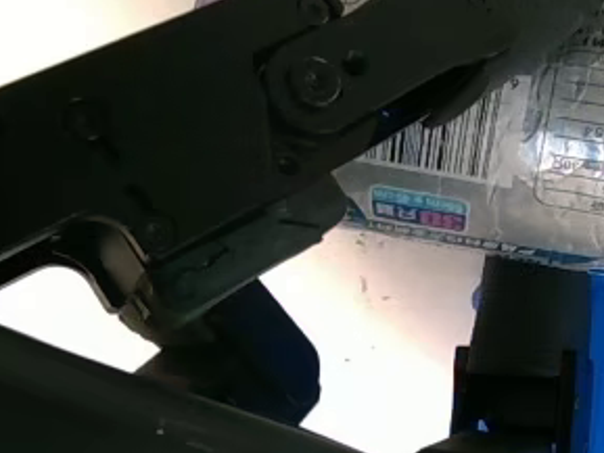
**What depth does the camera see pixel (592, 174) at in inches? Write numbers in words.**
Five inches

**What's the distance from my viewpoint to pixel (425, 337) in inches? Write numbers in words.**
Ten inches

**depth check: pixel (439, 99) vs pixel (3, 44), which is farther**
Pixel (3, 44)

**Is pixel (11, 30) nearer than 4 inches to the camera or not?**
No

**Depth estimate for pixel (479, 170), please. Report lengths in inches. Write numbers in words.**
Five inches

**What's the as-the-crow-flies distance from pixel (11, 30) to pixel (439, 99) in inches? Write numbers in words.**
Five inches

